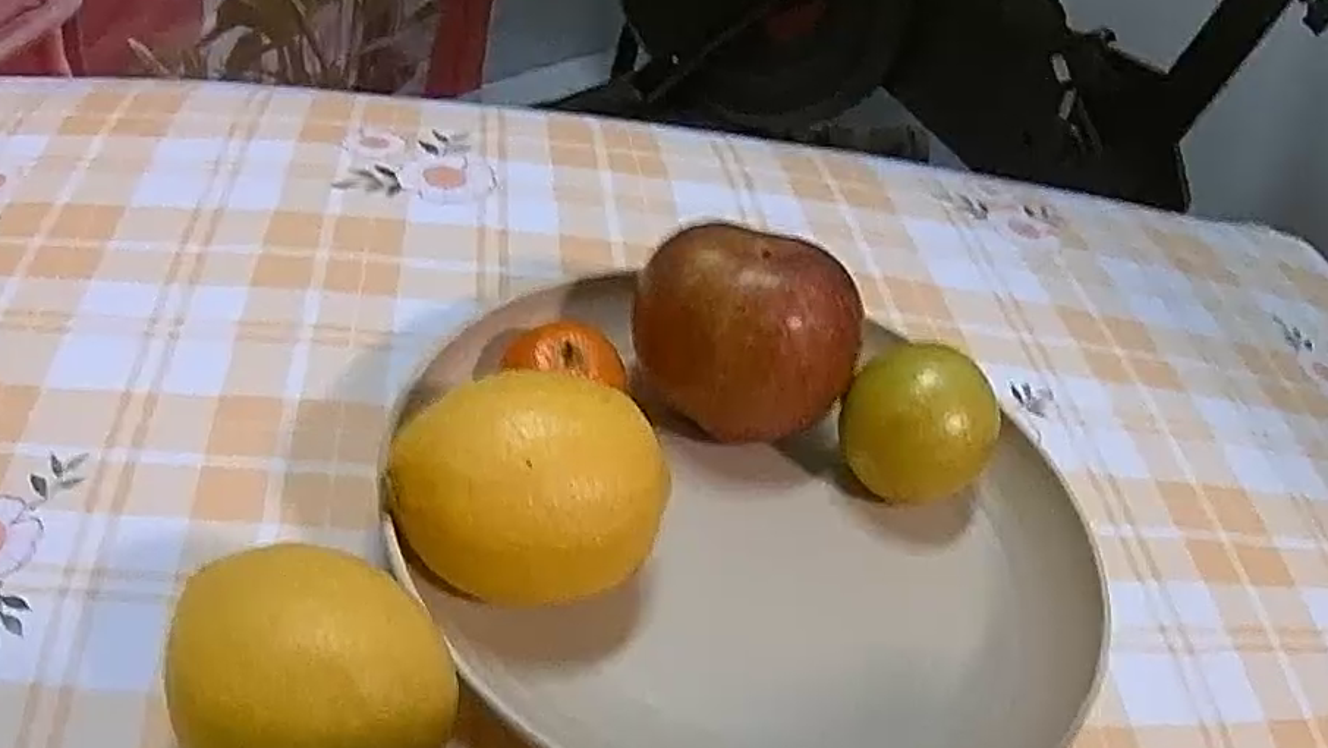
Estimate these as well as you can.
From the camera, which is not to the left of the other, the lemon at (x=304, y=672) or the red apple? the red apple
Which direction, left or right in the image, do you nudge the red apple to move it farther from the lemon? right
If a fog effect that thickens with distance were added to this image, which of the red apple or the lemon would look more washed out? the red apple
If a flash went off at the camera, which object would its light reach last, the red apple or the lemon? the red apple
